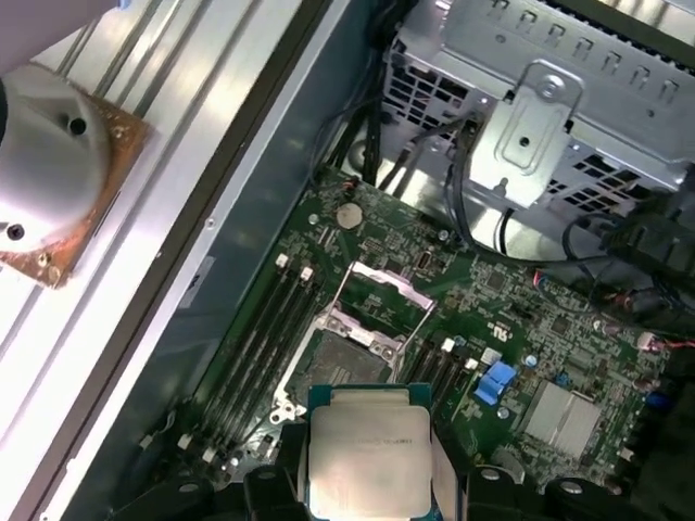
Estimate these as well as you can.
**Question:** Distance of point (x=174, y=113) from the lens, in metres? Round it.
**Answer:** Looks like 0.36 metres.

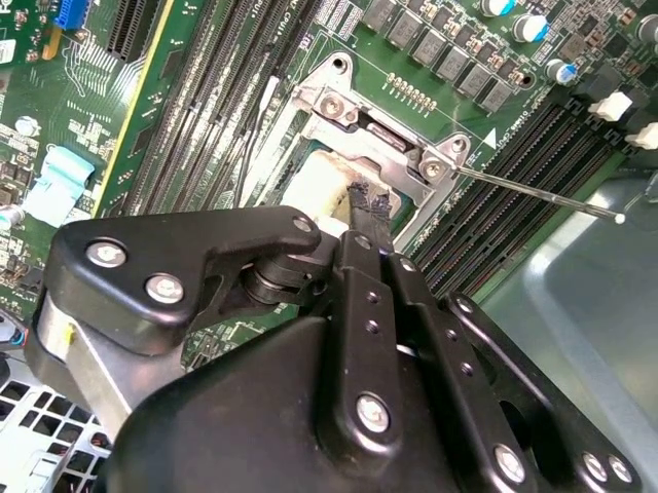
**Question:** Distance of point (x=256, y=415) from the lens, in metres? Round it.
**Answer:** Looks like 0.06 metres.

